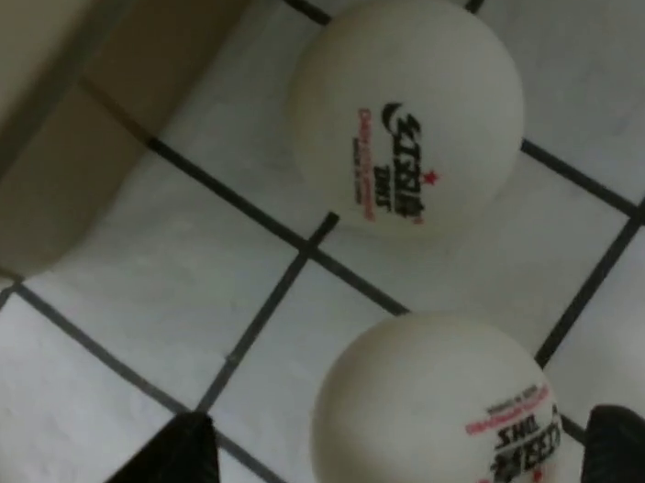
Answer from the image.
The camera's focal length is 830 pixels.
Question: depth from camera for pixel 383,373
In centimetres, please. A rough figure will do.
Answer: The depth is 12cm.

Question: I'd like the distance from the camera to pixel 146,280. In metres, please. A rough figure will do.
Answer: Pixel 146,280 sits about 0.16m away.

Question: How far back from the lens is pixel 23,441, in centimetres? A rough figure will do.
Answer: About 16cm.

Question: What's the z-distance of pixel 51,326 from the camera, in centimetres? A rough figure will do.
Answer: It's roughly 17cm from the lens.

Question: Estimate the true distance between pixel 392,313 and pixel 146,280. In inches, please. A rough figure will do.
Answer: It comes to 2in.

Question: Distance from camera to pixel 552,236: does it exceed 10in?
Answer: no

